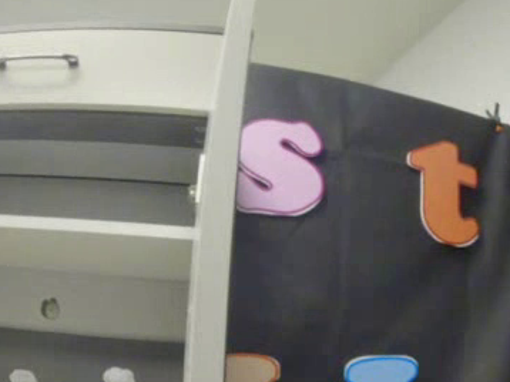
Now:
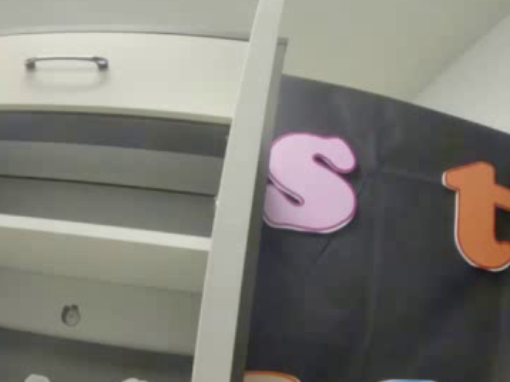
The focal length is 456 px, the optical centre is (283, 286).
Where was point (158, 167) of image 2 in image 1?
[131, 159]
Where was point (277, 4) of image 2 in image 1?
[249, 3]
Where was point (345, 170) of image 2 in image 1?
[312, 154]
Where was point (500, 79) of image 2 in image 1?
[462, 60]
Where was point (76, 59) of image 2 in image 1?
[46, 57]
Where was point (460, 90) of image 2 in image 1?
[422, 72]
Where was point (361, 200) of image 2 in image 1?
[328, 182]
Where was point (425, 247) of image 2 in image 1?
[392, 226]
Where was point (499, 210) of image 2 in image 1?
[463, 187]
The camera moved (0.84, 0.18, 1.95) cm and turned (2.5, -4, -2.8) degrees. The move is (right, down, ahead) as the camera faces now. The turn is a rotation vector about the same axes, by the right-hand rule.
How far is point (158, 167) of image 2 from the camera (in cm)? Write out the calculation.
Same point in image 1: (131, 159)
Lens distortion: too large to triangulate
Estimated depth ≈ 60.6 cm
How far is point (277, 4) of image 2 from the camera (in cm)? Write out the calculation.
Same point in image 1: (249, 3)
Lens distortion: too large to triangulate
Estimated depth ≈ 24.1 cm
